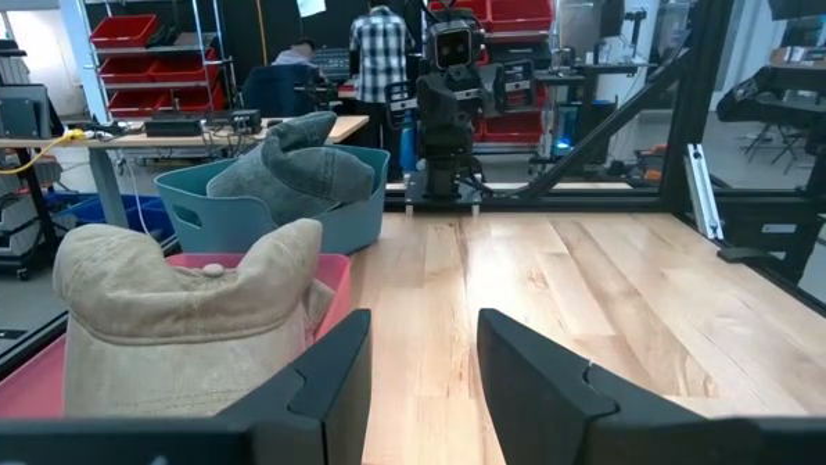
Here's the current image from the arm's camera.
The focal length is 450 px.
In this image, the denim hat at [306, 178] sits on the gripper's left.
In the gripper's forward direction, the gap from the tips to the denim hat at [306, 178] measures 43.3 cm.
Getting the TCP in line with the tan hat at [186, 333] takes 13.0 cm left and 8.1 cm down.
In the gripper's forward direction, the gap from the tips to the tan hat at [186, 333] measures 13.8 cm.
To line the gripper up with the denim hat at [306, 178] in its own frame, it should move 10.6 cm left and 4.2 cm down.
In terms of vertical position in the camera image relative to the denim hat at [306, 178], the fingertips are further down.
